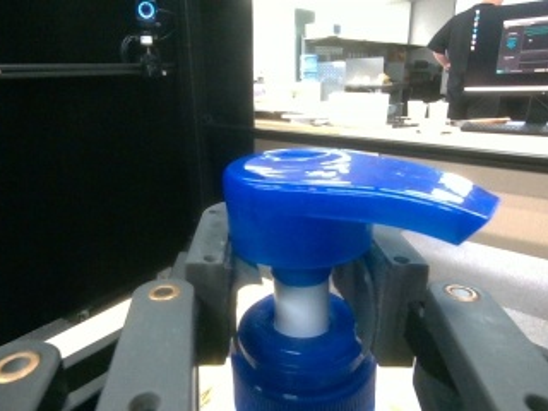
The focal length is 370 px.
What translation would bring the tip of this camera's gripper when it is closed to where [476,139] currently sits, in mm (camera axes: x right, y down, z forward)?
(672, -229, 1160)

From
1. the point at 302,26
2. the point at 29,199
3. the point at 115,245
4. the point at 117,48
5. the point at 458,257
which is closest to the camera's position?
the point at 29,199

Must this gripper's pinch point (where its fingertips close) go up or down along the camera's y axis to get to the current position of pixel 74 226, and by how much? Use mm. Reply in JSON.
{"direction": "down", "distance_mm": 70}

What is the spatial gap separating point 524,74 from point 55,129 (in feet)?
6.053

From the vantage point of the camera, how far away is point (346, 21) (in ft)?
16.273

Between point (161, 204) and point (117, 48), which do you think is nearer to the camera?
point (117, 48)

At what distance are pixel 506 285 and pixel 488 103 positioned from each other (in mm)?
872

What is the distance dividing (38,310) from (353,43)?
4947 mm

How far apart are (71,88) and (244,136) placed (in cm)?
63.4

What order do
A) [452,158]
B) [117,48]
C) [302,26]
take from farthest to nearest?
[302,26] → [117,48] → [452,158]

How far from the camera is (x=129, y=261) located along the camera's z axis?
1546mm

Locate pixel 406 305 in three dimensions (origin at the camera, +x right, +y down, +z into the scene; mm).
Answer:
(26, 20, 75)

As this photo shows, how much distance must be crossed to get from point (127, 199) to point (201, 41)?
69.0 cm

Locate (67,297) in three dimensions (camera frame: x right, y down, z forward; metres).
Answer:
(-0.787, 0.349, 1.367)

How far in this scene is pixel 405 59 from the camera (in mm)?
4989

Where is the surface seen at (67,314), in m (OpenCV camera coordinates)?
(-0.796, 0.419, 1.382)

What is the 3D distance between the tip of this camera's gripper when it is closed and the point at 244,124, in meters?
1.405

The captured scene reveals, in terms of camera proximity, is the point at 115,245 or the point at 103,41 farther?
the point at 115,245

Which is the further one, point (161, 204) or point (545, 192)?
point (161, 204)

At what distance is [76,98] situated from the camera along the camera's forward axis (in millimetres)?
1235

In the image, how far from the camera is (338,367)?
7.0 cm

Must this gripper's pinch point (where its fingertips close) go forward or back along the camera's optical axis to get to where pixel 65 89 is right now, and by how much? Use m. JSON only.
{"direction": "forward", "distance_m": 1.092}

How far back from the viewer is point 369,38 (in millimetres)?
4958

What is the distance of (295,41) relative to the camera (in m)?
4.883

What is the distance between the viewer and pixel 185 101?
1.507 m

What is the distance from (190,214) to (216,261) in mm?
1666

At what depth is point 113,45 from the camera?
4.298ft
